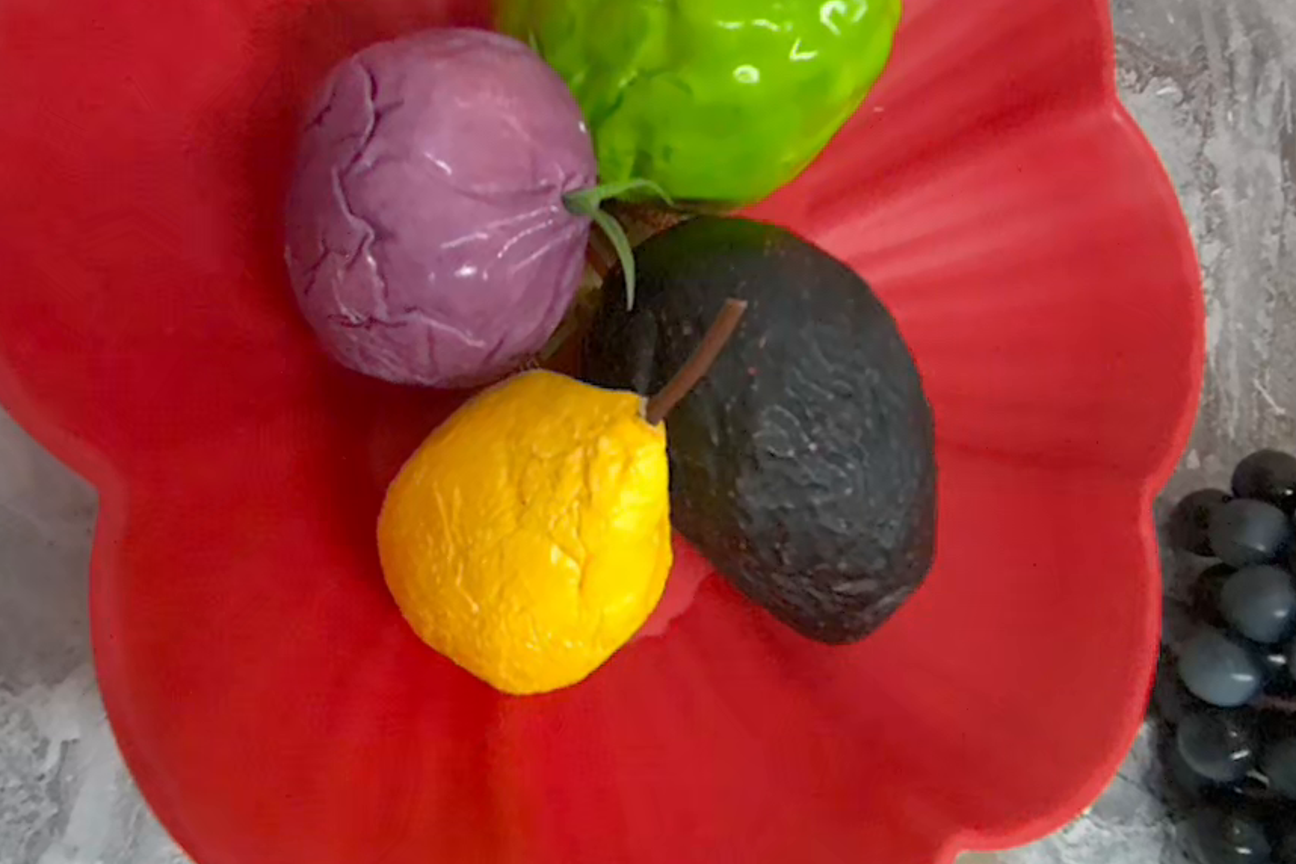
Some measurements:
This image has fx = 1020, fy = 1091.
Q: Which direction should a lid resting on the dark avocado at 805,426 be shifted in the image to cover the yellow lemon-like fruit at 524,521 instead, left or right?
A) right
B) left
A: B
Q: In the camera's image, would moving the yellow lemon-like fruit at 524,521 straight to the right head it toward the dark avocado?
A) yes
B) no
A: A
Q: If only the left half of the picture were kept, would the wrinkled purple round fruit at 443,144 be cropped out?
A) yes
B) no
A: B
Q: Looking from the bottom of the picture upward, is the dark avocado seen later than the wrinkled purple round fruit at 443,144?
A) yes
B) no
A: B
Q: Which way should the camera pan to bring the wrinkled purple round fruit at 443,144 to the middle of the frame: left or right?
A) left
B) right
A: A
